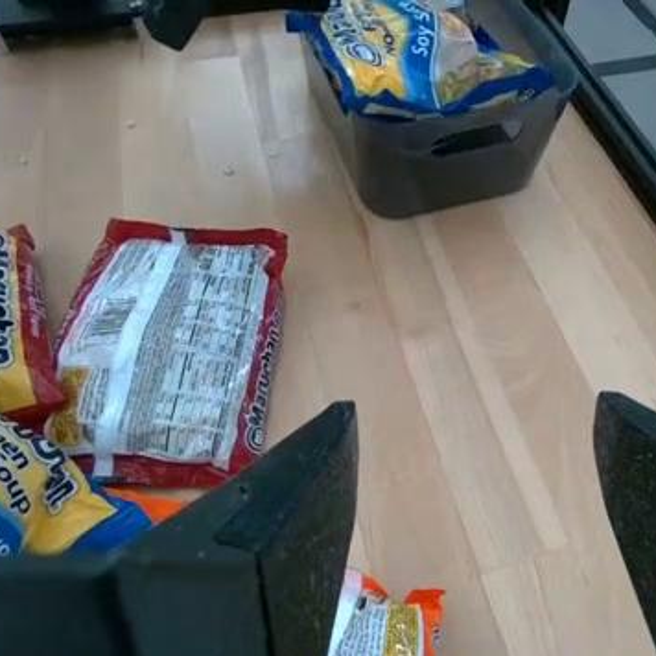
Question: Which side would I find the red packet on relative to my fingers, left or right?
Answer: left

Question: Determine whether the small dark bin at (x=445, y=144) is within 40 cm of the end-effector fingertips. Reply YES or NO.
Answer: YES

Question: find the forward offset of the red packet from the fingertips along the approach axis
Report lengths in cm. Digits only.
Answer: 17.8

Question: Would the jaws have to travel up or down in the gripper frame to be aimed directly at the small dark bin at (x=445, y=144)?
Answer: up

